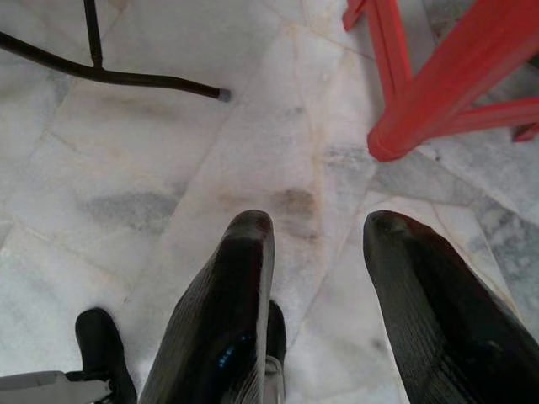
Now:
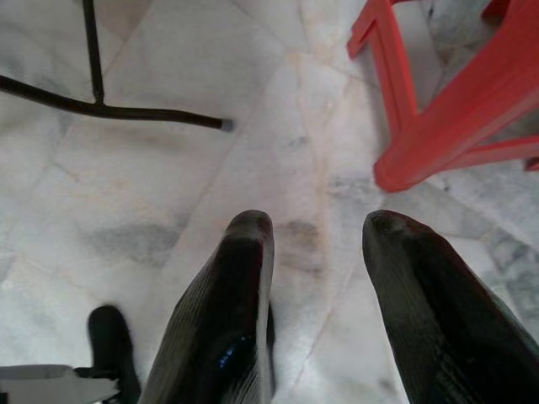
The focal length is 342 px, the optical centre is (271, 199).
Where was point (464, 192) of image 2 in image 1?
[454, 161]
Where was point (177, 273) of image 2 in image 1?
[175, 239]
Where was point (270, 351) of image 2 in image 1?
hidden
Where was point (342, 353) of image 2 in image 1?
[336, 315]
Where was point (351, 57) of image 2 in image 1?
[346, 29]
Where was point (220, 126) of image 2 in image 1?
[217, 96]
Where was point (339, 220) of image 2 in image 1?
[334, 188]
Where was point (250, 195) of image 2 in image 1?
[247, 164]
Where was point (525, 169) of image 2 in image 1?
[513, 140]
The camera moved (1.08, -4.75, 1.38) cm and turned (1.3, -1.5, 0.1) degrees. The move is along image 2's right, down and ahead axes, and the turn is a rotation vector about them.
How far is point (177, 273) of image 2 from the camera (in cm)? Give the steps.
Same point in image 1: (175, 239)
Lens distortion: small
Without the rotation = (175, 239) rotated by (-1.3, 1.5, -0.1) degrees = (184, 247)
Shift in y = 247 - 273 = -26 px
Pixels from centre = 247 - 199 = 48 px
Depth = (focal length × move down - pixels from centre × move ahead) / shift = (342 × (-4.75) - 48 × 1.38) / (-26) = (-1624.5 - 66.24) / (-26) = -1690.74 / (-26) = 65.0 cm
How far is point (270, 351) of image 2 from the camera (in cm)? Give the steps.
Same point in image 1: hidden, so can't triangulate
Depth by eye ≈ 63.6 cm
